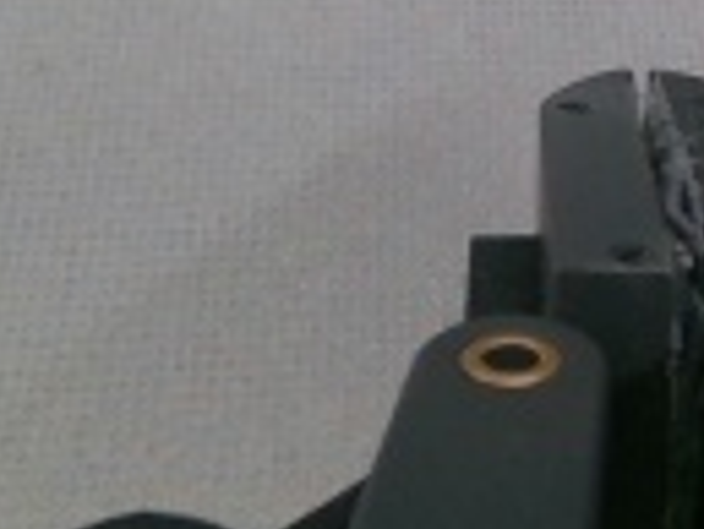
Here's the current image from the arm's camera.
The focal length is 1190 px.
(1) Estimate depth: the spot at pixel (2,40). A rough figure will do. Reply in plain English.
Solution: The distance between the camera and the spot at pixel (2,40) comes out to 14 centimeters.
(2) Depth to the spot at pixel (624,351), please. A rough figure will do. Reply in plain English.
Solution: The spot at pixel (624,351) sits 8 centimeters from the camera.
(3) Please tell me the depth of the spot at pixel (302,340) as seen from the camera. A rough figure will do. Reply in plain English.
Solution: Looking through the camera, the spot at pixel (302,340) is about 11 centimeters away.
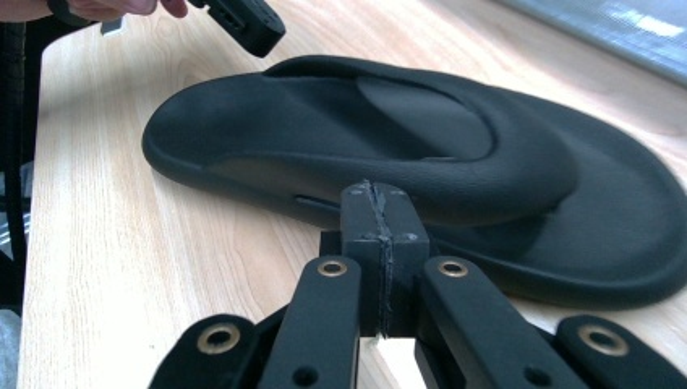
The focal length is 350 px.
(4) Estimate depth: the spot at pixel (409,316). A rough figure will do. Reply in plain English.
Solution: The distance between the camera and the spot at pixel (409,316) comes out to 8 centimeters.
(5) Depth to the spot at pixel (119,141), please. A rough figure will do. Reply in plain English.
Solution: The spot at pixel (119,141) sits 25 centimeters from the camera.
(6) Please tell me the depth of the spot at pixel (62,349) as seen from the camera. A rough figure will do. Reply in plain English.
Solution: Looking through the camera, the spot at pixel (62,349) is about 17 centimeters away.
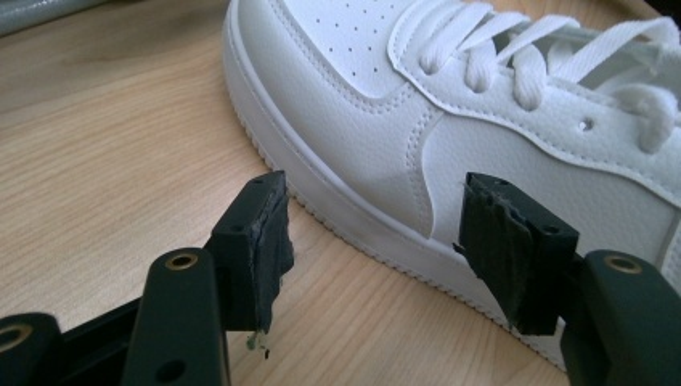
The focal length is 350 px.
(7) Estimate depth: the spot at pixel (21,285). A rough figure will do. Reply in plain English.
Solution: The distance between the camera and the spot at pixel (21,285) comes out to 11 centimeters.
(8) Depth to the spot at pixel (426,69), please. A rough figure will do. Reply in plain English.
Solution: The spot at pixel (426,69) sits 12 centimeters from the camera.
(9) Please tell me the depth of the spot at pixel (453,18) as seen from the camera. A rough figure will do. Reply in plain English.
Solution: Looking through the camera, the spot at pixel (453,18) is about 12 centimeters away.
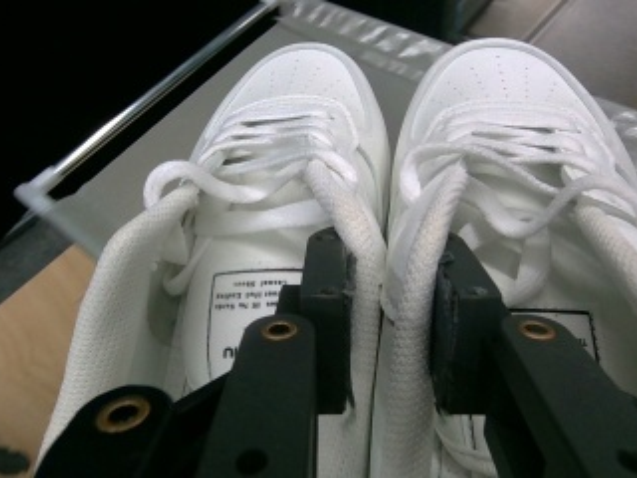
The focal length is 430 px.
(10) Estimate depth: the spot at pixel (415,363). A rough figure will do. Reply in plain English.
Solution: The distance between the camera and the spot at pixel (415,363) comes out to 9 centimeters.
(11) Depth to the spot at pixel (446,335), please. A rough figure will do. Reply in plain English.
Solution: The spot at pixel (446,335) sits 8 centimeters from the camera.
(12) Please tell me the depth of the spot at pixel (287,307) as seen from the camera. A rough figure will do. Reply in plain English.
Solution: Looking through the camera, the spot at pixel (287,307) is about 8 centimeters away.
